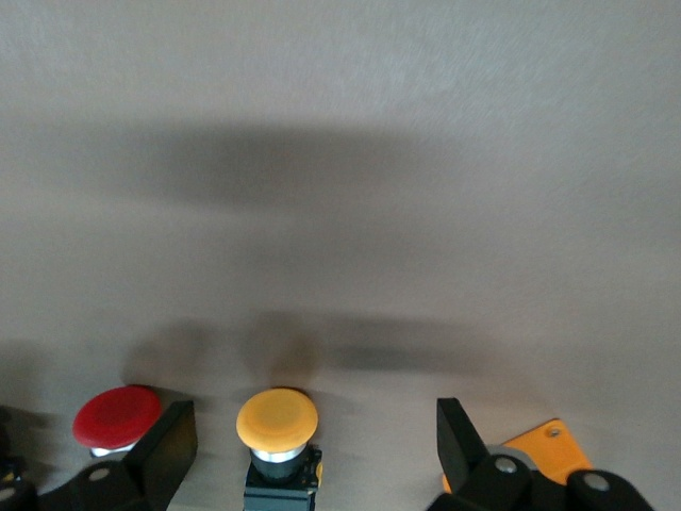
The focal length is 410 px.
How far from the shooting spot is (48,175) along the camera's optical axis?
18.2 centimetres

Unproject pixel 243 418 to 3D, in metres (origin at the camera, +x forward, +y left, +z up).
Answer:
(0.197, 0.048, -0.078)

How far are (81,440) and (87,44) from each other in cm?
17.4

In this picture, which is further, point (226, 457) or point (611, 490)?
point (226, 457)

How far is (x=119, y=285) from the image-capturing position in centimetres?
20.0

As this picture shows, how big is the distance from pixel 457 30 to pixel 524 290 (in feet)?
0.379

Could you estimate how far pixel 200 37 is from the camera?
162mm

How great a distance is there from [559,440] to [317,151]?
0.184m

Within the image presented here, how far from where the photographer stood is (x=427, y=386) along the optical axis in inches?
8.34

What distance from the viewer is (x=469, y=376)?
20.8cm

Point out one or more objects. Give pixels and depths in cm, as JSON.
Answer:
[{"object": "yellow button", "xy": [278, 418], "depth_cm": 19.8}]

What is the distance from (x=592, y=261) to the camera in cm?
18.5

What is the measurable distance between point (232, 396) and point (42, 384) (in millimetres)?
104

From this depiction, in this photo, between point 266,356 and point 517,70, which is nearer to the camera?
point 517,70

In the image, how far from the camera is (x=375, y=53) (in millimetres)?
161

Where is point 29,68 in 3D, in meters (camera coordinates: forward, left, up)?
(0.168, 0.129, 0.077)

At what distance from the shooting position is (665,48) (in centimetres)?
15.6

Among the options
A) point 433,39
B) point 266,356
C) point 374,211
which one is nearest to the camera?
point 433,39
